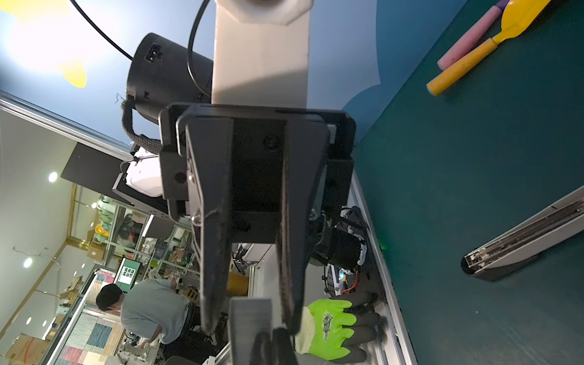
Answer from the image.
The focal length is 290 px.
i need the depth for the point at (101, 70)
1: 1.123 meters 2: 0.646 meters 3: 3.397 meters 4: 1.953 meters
2
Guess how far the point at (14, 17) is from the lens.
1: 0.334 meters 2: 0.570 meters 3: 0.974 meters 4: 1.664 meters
2
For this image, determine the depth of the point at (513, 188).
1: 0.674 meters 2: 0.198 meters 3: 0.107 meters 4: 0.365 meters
4
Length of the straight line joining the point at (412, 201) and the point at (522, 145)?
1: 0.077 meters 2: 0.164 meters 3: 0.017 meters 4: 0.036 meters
2
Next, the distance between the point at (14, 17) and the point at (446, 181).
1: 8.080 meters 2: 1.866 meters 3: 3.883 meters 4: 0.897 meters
4
